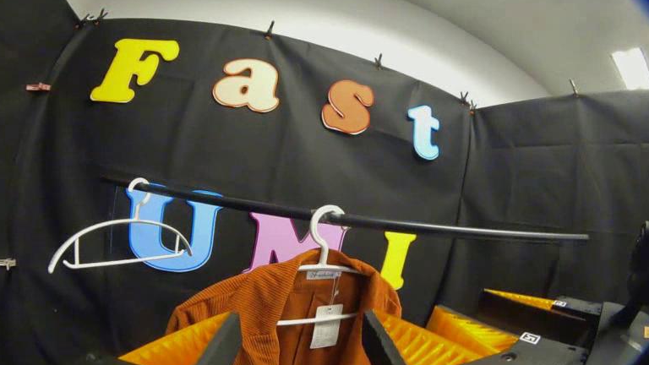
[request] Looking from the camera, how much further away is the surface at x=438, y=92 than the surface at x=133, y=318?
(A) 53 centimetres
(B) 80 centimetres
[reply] (A)
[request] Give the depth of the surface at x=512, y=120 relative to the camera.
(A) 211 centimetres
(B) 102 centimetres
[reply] (B)
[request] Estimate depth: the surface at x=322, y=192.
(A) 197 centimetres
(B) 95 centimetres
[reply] (B)
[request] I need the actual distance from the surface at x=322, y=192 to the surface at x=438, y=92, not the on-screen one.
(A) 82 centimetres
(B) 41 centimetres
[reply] (A)
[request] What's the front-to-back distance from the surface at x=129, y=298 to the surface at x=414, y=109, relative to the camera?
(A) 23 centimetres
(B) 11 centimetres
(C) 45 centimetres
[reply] (C)
